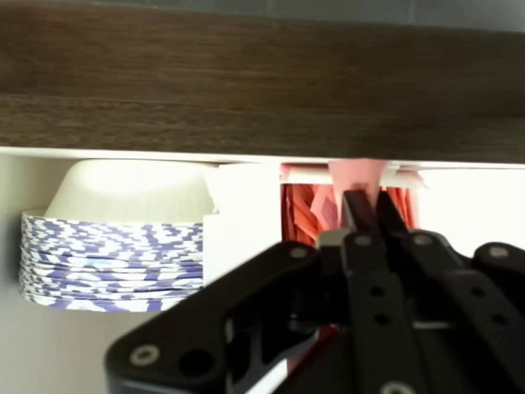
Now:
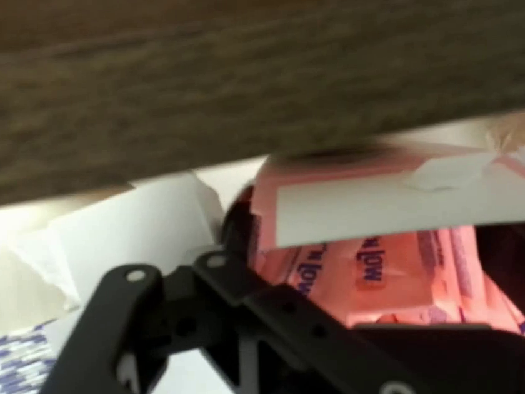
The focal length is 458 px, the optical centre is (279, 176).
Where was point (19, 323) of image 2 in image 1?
[207, 219]
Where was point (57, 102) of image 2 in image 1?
[308, 127]
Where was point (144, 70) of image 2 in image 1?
[337, 123]
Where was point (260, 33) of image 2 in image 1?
[375, 119]
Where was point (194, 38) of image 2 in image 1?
[354, 116]
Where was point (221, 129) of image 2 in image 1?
[357, 147]
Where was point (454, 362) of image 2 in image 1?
on the gripper
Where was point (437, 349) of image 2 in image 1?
on the gripper
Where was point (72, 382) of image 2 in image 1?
on the gripper
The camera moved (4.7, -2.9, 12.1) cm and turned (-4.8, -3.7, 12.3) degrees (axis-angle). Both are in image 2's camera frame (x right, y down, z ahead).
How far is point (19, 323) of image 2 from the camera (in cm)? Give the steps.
In image 1: (207, 219)
Lens distortion: small
Without the rotation = (207, 219) rotated by (4.8, 3.7, -12.3) degrees = (244, 192)
Disparity in x = 244 − 19 = 225 px
Pixels from centre = 244 − 279 = -35 px
Depth = (focal length × move right − pixels from centre × move ahead) / disparity = (458 × 4.7 − (-35) × 12.1) / 225 = (2152.6 − (-423.5)) / 225 = 2576.1 / 225 = 11.4 cm
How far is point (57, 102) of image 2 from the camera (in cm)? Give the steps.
In image 1: (308, 127)
Lens distortion: small
Without the rotation = (308, 127) rotated by (4.8, 3.7, -12.3) degrees = (323, 79)
Disparity in x = 323 − 57 = 266 px
Pixels from centre = 323 − 279 = 44 px
Depth = (focal length × move right − pixels from centre × move ahead) / disparity = (458 × 4.7 − 44 × 12.1) / 266 = (2152.6 − 532.4) / 266 = 1620.2 / 266 = 6.1 cm
